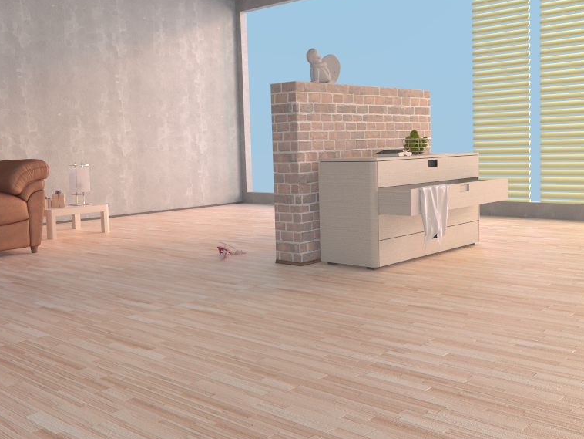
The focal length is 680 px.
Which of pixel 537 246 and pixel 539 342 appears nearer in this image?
pixel 539 342

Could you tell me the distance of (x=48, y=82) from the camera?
661cm

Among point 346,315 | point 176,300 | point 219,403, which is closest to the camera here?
point 219,403

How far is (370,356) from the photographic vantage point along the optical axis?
224cm

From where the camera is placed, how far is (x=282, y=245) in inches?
159

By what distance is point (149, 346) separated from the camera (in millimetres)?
2437

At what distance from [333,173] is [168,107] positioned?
4244 millimetres

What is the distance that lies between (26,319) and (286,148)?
172 centimetres

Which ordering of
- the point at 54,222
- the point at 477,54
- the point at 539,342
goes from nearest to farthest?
the point at 539,342
the point at 54,222
the point at 477,54

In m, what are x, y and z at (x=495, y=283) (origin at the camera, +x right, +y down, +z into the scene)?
(0.98, 0.31, 3.31)

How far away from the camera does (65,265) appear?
4257 mm

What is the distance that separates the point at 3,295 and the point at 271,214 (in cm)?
379

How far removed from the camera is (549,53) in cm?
573

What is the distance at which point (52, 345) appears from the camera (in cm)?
250

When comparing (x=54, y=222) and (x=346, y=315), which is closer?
(x=346, y=315)

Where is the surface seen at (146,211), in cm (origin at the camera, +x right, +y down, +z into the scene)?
(-160, -9, 751)

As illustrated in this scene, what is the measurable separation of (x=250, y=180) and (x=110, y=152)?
1936 mm

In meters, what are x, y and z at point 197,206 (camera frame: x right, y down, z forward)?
(-1.11, -0.15, 8.02)

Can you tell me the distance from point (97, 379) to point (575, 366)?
57.4 inches

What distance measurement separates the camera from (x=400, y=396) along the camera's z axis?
1.88 meters

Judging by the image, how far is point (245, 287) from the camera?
11.2 ft

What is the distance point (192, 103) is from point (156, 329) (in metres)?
5.54

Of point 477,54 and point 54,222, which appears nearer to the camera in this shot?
point 54,222
